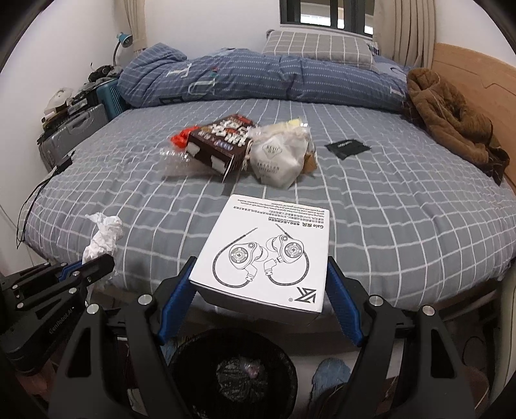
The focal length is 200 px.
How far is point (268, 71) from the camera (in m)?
0.711
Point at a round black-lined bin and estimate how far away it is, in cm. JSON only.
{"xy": [226, 373], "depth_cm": 47.1}
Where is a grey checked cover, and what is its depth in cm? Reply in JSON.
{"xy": [421, 227], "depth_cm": 24.0}
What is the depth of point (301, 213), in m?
0.124
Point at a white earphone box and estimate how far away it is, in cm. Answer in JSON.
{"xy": [262, 262], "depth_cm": 10.1}
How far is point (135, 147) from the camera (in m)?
0.470
